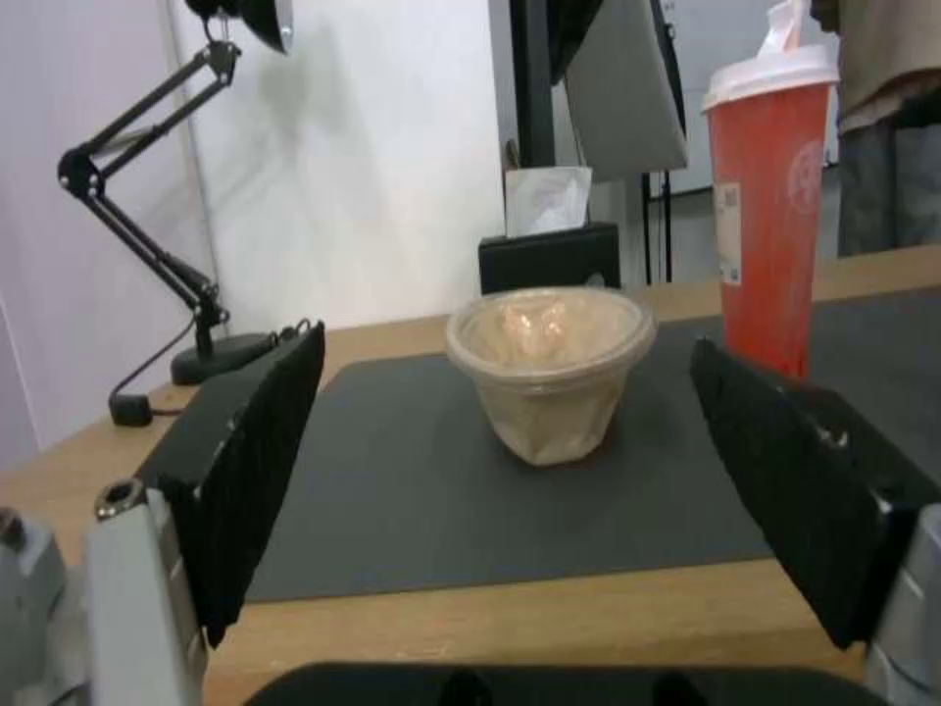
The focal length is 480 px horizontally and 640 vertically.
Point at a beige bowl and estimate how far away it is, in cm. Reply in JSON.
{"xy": [550, 405], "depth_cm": 29.3}
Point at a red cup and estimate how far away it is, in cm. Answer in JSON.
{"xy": [766, 133], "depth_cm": 33.0}
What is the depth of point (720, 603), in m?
0.21
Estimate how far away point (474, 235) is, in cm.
83.3
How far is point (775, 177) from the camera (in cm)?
33.5
